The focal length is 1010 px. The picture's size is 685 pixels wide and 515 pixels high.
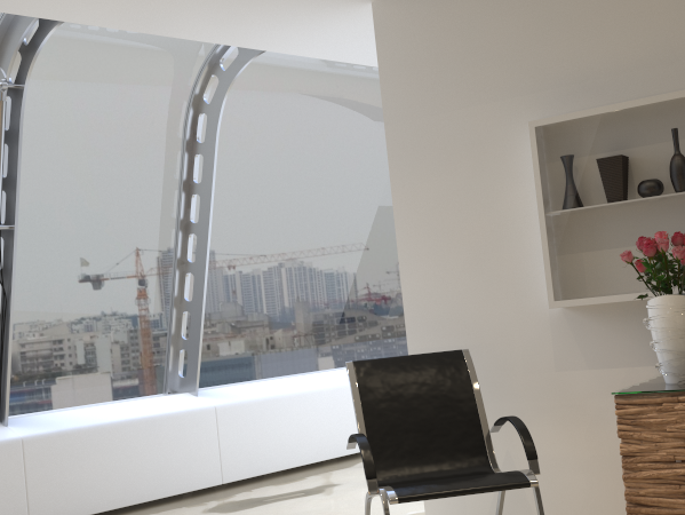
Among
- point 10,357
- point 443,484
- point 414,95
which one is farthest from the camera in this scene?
point 10,357

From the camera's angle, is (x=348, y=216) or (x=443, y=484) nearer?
(x=443, y=484)

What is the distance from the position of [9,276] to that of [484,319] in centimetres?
303

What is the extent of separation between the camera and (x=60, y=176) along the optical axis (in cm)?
681

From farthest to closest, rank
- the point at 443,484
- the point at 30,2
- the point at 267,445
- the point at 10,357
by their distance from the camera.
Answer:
the point at 267,445
the point at 10,357
the point at 30,2
the point at 443,484

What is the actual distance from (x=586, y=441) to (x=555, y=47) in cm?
196

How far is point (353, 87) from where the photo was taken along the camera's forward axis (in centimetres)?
840

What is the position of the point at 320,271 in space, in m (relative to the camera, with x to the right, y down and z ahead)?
(-0.19, 0.12, 8.71)

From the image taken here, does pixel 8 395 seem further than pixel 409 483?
Yes

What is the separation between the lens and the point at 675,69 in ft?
15.8

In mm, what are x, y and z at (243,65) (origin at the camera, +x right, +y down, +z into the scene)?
(-693, -1331, 7057)

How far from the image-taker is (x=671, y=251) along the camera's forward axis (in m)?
4.23

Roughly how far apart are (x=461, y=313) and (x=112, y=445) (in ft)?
9.06

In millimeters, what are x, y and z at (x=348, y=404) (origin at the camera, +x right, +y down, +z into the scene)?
(46, 1217, 8381)

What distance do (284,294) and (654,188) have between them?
168 inches

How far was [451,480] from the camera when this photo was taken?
4262 millimetres

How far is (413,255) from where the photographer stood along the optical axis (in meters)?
5.54

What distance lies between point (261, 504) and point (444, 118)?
290 cm

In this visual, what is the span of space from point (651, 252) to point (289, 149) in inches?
173

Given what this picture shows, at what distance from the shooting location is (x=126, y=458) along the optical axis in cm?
684

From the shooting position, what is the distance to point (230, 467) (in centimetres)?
745

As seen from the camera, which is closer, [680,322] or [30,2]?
[680,322]

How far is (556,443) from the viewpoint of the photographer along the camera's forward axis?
16.8 ft
